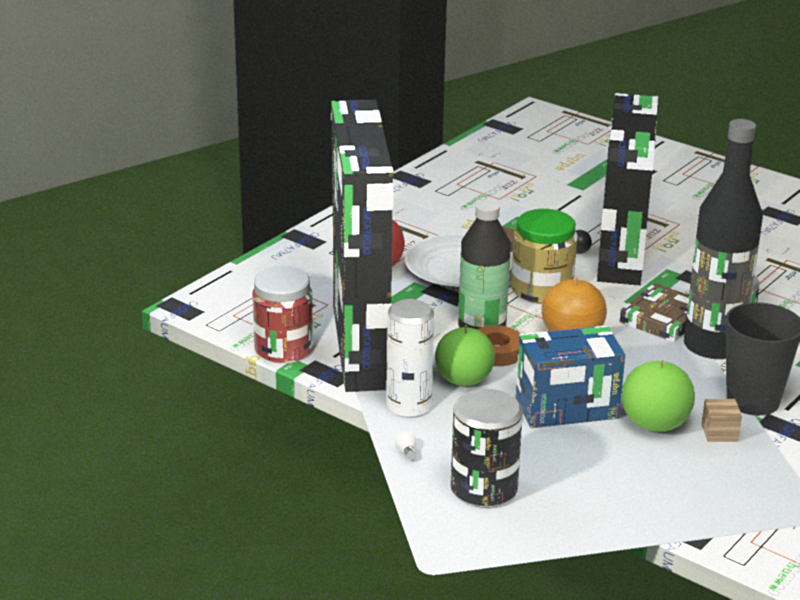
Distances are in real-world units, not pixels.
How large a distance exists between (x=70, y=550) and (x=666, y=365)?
152.1cm

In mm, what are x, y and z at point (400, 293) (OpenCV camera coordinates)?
(1, -9, 2157)

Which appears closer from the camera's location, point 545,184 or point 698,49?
point 545,184

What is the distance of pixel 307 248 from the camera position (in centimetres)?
226.0

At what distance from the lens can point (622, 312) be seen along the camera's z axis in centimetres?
208.9

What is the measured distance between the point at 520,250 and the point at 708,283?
0.258 metres

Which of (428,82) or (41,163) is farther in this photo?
(41,163)

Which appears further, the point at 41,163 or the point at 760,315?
the point at 41,163

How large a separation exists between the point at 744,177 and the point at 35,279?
234.2 centimetres

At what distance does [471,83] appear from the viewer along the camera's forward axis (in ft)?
16.261

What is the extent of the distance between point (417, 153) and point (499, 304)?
1.604 m

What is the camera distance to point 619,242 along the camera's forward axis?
7.071 ft

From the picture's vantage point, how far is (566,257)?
210.6 centimetres

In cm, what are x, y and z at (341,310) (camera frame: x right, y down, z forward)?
(-7.0, 1.3, 195.1)

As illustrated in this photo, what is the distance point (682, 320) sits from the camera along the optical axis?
2.066 m

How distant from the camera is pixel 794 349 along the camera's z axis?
73.89 inches

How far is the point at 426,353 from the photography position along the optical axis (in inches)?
73.47
